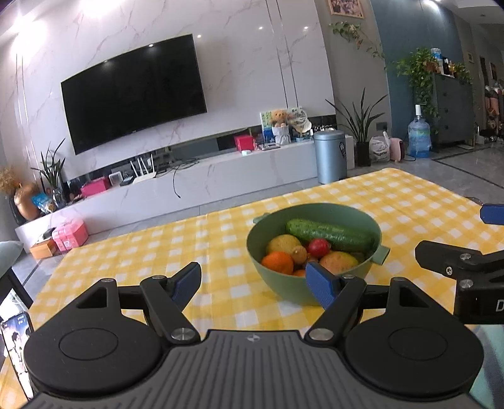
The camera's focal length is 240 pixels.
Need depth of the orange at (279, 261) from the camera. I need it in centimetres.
Around 30.1 cm.

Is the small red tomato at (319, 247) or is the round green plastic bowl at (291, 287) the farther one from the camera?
The more distant is the small red tomato.

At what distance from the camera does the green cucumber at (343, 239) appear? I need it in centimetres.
Estimated at 30.9 cm.

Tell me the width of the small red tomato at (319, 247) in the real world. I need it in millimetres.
Probably around 29 mm.

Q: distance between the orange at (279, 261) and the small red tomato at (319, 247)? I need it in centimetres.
Looks like 6.1 cm.

